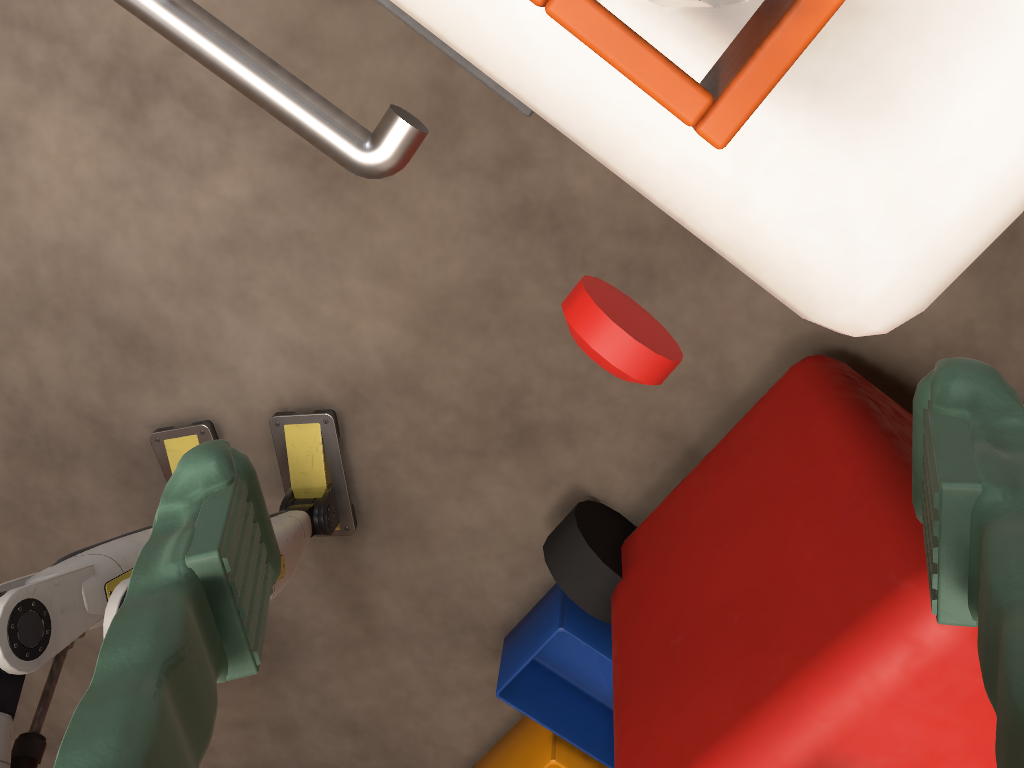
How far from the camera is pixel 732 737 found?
84.1 cm

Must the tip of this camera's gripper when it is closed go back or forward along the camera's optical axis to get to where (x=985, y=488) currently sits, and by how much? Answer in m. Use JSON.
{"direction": "back", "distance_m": 0.050}

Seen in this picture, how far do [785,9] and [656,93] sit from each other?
38mm

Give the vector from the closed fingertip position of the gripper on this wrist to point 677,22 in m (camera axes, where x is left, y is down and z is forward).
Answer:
(-0.056, -0.167, 0.190)

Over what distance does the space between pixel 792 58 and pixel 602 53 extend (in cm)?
4.8

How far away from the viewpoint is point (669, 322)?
1302 millimetres

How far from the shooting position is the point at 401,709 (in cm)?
164.0

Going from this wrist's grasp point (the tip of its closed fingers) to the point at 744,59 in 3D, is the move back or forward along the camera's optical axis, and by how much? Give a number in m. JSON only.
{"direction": "forward", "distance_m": 0.056}

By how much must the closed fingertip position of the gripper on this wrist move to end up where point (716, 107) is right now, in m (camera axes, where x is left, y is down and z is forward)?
(-0.041, -0.090, 0.056)

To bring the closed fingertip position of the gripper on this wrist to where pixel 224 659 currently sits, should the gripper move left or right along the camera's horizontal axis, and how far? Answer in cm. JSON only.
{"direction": "left", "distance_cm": 6.1}

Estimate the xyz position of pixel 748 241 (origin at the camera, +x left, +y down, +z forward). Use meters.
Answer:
(-0.109, -0.066, 0.407)

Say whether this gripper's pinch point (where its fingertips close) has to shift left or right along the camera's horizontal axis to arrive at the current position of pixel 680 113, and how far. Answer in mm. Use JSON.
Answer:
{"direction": "right", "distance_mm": 32}

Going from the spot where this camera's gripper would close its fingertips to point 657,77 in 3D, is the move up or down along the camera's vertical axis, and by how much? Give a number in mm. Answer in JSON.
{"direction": "up", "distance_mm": 97}

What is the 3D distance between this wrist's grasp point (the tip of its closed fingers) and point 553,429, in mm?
1214

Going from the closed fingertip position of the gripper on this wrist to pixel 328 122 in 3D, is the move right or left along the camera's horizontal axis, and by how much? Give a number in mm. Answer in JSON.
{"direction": "left", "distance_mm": 106}

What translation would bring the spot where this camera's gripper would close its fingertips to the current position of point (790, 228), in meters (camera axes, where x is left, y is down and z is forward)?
(-0.112, -0.087, 0.221)

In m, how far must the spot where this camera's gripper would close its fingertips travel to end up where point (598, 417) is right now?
1.20

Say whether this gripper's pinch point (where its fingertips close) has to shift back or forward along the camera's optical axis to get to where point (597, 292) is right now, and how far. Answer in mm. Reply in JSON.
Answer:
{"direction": "forward", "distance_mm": 226}

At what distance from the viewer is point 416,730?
1.66 meters
